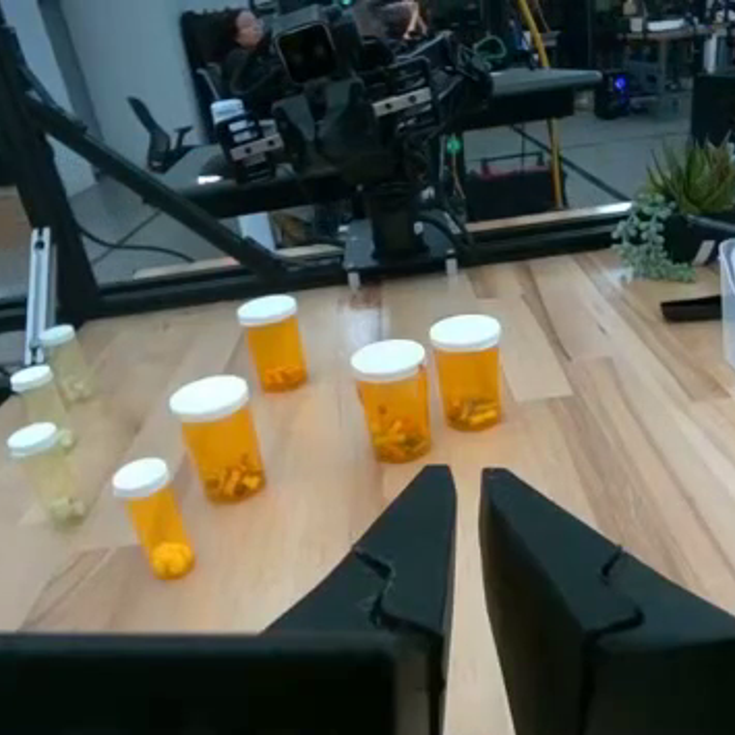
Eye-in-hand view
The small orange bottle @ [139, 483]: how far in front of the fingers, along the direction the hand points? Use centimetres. 19.1 centimetres
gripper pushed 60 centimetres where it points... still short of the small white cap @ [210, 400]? no
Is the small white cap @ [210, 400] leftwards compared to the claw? yes
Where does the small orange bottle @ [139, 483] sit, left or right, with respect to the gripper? left
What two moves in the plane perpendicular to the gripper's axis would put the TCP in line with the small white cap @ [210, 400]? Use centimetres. left 12.8 centimetres, then down 9.2 centimetres
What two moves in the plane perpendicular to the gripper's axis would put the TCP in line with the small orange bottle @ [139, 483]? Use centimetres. left 14.5 centimetres, then down 10.7 centimetres
